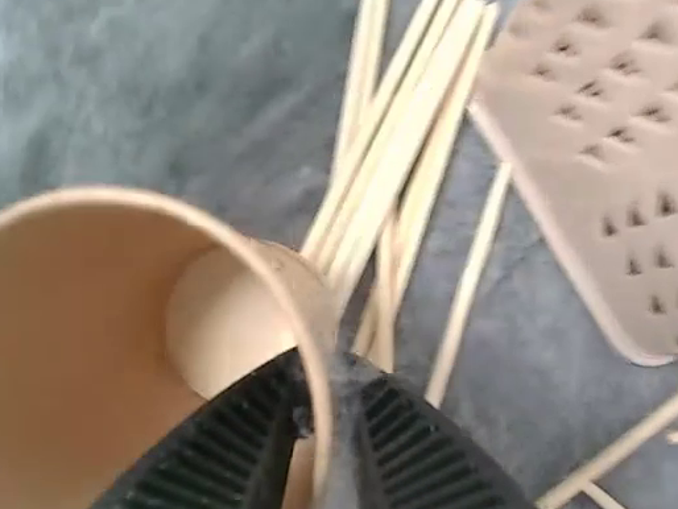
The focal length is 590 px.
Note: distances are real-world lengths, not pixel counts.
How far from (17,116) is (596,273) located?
219mm

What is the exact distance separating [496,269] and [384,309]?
4.8 centimetres

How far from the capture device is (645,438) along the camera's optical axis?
8.79 inches

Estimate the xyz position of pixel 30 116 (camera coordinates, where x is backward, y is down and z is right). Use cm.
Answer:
(-22.3, -5.0, -11.1)

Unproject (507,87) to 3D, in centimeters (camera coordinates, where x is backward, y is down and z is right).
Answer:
(-21.6, -6.1, 6.1)

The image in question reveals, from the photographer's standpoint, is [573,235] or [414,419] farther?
[573,235]

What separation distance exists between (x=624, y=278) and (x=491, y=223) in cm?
5.3

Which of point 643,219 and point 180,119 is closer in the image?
point 643,219

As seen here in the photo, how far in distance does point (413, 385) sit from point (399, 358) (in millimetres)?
12

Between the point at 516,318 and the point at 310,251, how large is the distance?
84 millimetres

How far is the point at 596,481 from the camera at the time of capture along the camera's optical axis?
0.220 metres

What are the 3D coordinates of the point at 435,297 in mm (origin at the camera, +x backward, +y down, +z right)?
(-227, 17, 37)

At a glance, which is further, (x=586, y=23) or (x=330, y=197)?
(x=330, y=197)

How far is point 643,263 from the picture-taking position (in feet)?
0.624

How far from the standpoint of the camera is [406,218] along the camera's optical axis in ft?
0.756

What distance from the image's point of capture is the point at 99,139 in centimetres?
22.4

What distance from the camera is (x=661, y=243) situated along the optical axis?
0.179 meters

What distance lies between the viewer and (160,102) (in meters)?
0.229

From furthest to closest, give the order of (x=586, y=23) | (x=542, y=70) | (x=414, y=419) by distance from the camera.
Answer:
(x=542, y=70)
(x=586, y=23)
(x=414, y=419)

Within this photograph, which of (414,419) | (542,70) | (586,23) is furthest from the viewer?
(542,70)

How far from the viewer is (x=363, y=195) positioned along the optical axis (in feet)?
0.755

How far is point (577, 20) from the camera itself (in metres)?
0.170

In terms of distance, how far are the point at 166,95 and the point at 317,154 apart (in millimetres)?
60
